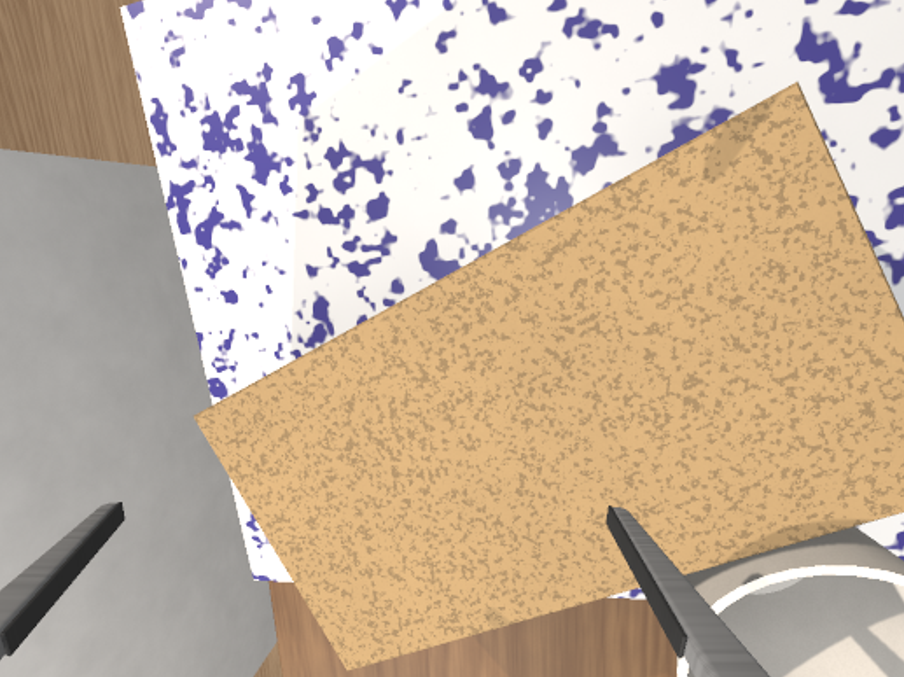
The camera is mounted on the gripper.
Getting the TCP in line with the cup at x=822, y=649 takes 16.8 centimetres right and 10.3 centimetres down.
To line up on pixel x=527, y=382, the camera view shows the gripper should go up.
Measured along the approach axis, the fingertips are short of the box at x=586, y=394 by 4.6 centimetres.
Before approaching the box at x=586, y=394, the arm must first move 6.3 centimetres right and 0.8 centimetres up.
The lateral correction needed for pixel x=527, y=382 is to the right.
